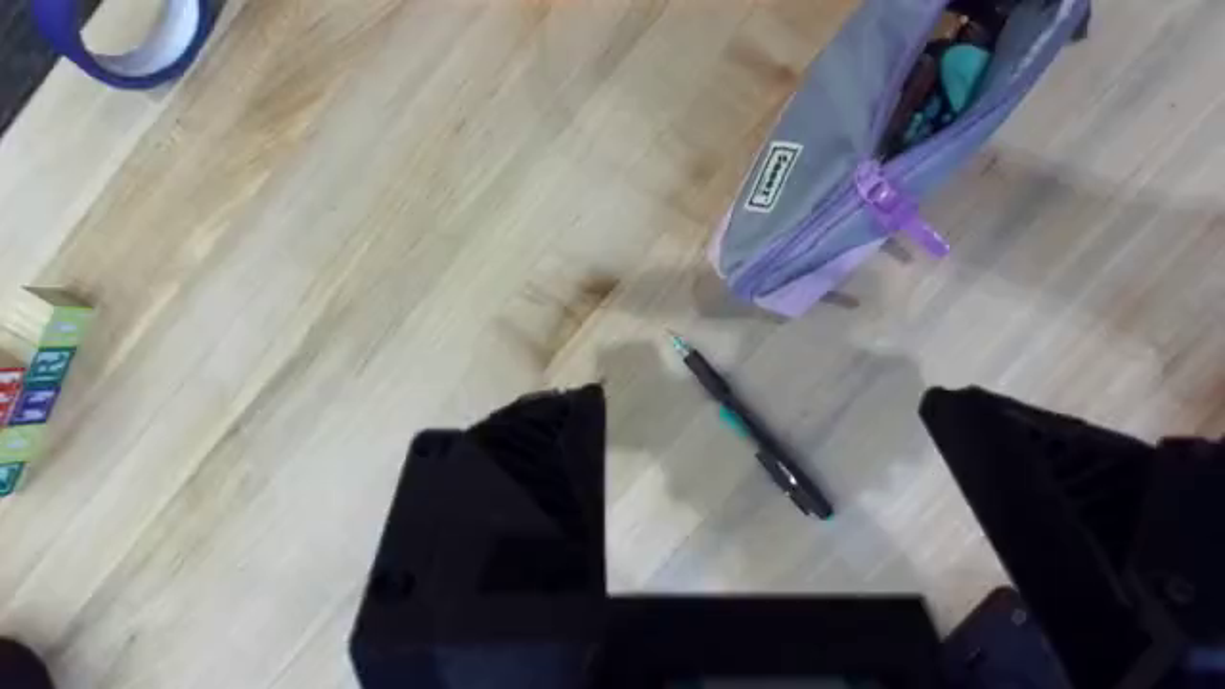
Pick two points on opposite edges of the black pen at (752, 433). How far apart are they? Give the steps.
Real size ≈ 14.0 cm
Opposite edges: (672, 340), (825, 518)
Apparent size = √((825 - 672)² + (518 - 340)²) = 235 px
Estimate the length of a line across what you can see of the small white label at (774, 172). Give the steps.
Real size ≈ 4.1 cm
Opposite edges: (757, 211), (788, 141)
Apparent size = √((788 - 757)² + (211 - 141)²) = 77 px
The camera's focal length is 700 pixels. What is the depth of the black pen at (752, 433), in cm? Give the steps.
Distance from the camera = focal length × real size / apparent size = 700 × 14.0 / 235 = 41.7 cm
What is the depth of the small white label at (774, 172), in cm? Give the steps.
Distance from the camera = focal length × real size / apparent size = 700 × 4.1 / 77 = 37.3 cm
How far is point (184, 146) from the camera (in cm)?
48.0
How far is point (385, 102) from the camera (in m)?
0.46
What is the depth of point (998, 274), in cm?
40.8
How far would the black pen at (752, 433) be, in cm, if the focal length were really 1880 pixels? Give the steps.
Distance from the camera = focal length × real size / apparent size = 1880 × 14.0 / 235 = 112.0 cm
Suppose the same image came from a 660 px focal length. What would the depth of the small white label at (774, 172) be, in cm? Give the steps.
Distance from the camera = focal length × real size / apparent size = 660 × 4.1 / 77 = 35.1 cm
